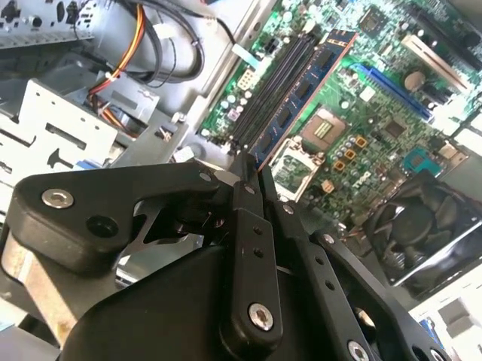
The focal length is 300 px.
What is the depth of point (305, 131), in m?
0.343
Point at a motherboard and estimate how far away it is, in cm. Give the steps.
Location: (350, 94)
Edge pixels: (258, 35), (462, 160)
Size in the image = √((462 - 258)² + (160 - 35)²) = 239 px
Actual size ≈ 25.3 cm
Distance from the camera = focal length · actual size / size in the image = 300 · 25.3 / 239 = 31.8 cm
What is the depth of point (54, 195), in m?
0.069
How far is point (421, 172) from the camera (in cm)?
30.6
